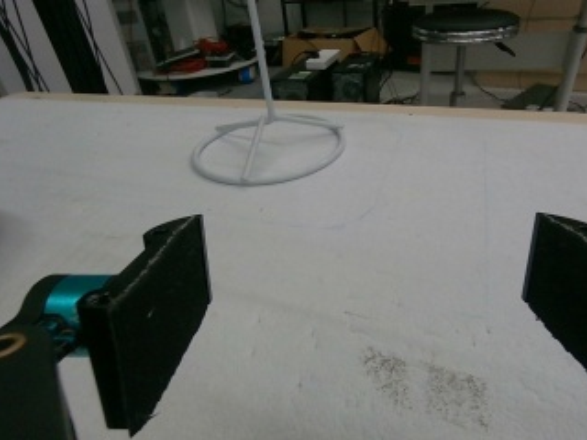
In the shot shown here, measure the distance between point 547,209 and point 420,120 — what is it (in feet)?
0.555

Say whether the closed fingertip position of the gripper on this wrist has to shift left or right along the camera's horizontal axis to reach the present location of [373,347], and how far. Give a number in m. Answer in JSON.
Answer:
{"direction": "right", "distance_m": 0.019}

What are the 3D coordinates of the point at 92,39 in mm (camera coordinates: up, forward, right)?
(539, 1229, -596)

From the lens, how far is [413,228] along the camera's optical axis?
246 mm

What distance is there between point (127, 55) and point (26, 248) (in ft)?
6.740

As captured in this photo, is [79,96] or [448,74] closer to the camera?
[79,96]

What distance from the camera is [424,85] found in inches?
65.24

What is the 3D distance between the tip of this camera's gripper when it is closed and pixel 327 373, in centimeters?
8.3

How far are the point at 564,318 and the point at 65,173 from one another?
1.273 feet

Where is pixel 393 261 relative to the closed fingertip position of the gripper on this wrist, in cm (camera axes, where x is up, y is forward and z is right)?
(-1.5, 11.3, 4.0)

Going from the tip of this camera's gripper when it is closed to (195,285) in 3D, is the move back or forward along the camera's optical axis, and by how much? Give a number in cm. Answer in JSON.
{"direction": "back", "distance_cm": 1.8}

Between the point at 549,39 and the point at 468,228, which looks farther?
the point at 549,39

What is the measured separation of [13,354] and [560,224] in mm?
104

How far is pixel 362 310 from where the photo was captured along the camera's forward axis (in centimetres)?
19.7

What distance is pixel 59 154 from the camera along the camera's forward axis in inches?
15.79

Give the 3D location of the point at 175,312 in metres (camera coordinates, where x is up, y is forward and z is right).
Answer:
(-0.019, 0.084, -0.024)

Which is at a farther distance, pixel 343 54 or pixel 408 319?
pixel 343 54

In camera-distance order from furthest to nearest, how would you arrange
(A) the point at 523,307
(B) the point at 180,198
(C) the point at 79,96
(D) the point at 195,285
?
(C) the point at 79,96 > (B) the point at 180,198 > (A) the point at 523,307 > (D) the point at 195,285

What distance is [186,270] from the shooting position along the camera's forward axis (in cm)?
8.9

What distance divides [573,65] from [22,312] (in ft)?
6.188

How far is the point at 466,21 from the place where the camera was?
1.120 m

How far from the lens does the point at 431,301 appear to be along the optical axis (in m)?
0.196

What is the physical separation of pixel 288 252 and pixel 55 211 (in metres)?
0.189

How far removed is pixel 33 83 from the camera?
1.120m

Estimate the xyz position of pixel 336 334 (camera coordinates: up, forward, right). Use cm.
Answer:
(-5.4, 18.7, 2.1)

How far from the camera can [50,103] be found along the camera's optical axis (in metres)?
0.561

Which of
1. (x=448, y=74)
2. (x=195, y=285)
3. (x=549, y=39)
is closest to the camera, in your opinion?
(x=195, y=285)
